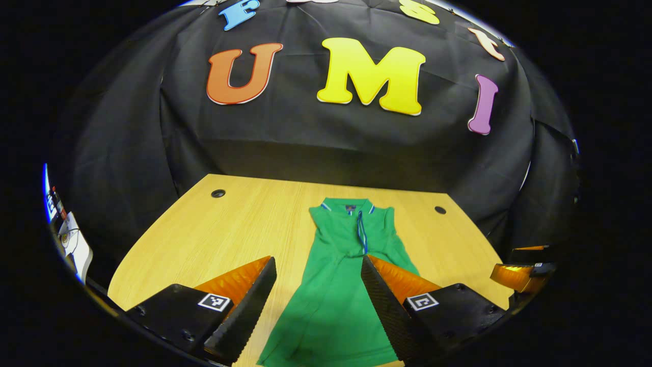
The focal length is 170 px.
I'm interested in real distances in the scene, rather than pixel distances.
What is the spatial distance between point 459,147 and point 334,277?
0.662m

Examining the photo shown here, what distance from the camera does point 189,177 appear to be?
56.6cm

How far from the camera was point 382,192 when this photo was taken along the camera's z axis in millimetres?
581

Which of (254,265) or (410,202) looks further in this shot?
(410,202)

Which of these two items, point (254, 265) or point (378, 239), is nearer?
point (254, 265)

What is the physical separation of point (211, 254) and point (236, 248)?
66 millimetres

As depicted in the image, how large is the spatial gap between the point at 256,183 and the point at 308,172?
197 mm

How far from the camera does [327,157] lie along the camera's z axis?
524mm

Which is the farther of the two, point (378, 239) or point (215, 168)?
point (215, 168)

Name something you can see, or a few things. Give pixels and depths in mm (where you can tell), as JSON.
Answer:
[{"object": "wooden table", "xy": [213, 239], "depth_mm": 318}, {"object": "collar", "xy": [349, 206]}]

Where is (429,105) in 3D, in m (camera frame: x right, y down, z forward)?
(0.354, -0.307, 0.404)

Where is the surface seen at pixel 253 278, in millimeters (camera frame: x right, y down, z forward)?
(-50, 74, 91)

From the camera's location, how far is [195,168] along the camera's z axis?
0.549 metres

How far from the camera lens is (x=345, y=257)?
1.051ft

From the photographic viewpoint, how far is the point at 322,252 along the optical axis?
33.2cm

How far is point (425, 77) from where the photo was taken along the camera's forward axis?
1.120ft

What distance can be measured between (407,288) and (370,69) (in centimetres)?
53.9

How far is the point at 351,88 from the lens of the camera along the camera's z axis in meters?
0.395
